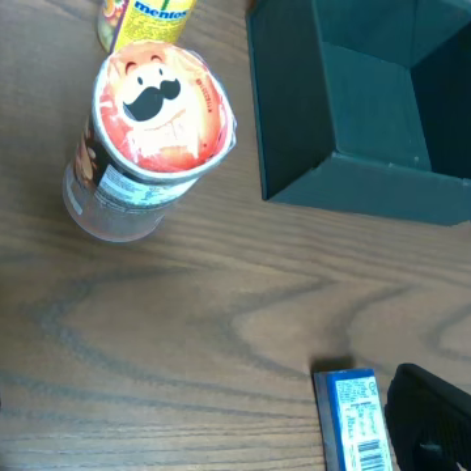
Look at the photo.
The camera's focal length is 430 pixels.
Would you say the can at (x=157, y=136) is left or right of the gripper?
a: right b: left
b
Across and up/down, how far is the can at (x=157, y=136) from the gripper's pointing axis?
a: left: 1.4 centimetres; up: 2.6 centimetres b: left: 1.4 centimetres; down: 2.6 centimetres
a
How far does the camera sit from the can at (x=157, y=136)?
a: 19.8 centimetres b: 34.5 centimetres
a
